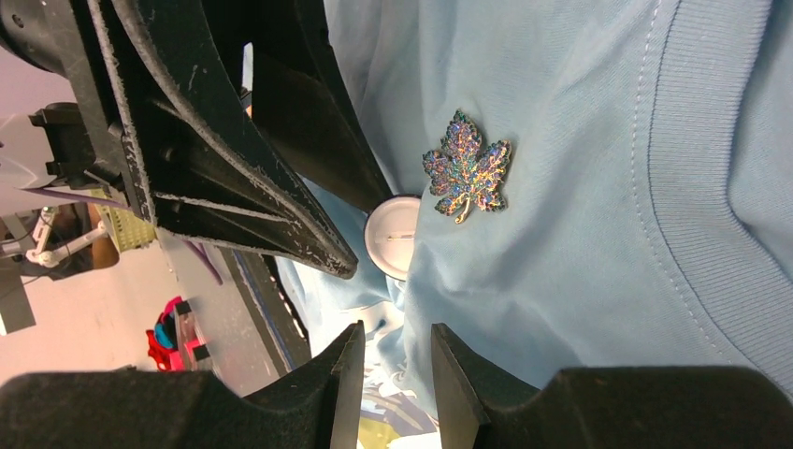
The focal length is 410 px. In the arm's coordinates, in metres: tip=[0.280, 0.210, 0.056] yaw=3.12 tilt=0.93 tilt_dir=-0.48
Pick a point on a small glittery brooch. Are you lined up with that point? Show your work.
Small glittery brooch: pixel (467, 170)
Spot straight below the gripper: (452, 302)
Offset right in the image ≈ -0.004 m
Offset up in the image ≈ 0.052 m
Image right, in the arm's axes = (cos(yaw), sin(yaw)) = (cos(3.12), sin(3.12)) = (-1.000, 0.022)
Image up, in the arm's axes = (-sin(yaw), cos(yaw)) = (-0.022, -1.000)
Move = offset right × image right + offset up × image up = -0.004 × (-1.000, 0.022) + 0.052 × (-0.022, -1.000) = (0.003, -0.052) m
Goal = tip + move = (0.280, 0.210) + (0.003, -0.052) = (0.283, 0.158) m
Length of the move = √(0.003² + (-0.052)²) = 0.052 m
Lined up (within 0.02 m)? 0.052 ≥ 0.02, so no
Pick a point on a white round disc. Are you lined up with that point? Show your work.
White round disc: pixel (389, 229)
Spot straight below the gripper: (452, 302)
Offset right in the image ≈ -0.036 m
Offset up in the image ≈ 0.021 m
Image right, in the arm's axes = (cos(yaw), sin(yaw)) = (cos(3.12), sin(3.12)) = (-1.000, 0.022)
Image up, in the arm's axes = (-sin(yaw), cos(yaw)) = (-0.022, -1.000)
Move = offset right × image right + offset up × image up = -0.036 × (-1.000, 0.022) + 0.021 × (-0.022, -1.000) = (0.036, -0.022) m
Goal = tip + move = (0.280, 0.210) + (0.036, -0.022) = (0.316, 0.188) m
Length of the move = √(0.036² + (-0.022)²) = 0.042 m
Lined up (within 0.02 m)? 0.042 ≥ 0.02, so no
